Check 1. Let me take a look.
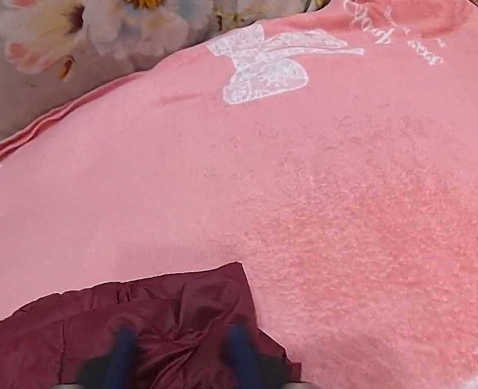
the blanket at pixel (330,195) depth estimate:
20.9 cm
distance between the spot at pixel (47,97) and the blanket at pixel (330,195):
54.6 cm
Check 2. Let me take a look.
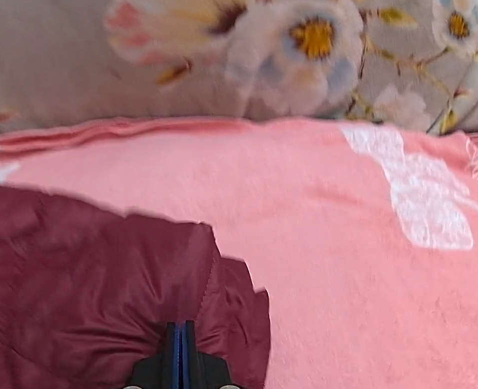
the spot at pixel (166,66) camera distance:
36.2 cm
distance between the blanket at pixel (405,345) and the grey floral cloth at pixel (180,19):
38.2 cm
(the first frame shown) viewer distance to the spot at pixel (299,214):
20.5 cm
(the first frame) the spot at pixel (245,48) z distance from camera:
46.3 cm
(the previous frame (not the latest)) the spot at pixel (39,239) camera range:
29.6 cm
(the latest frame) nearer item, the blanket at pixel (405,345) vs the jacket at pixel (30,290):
the jacket
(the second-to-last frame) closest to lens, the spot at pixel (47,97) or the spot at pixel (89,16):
the spot at pixel (89,16)
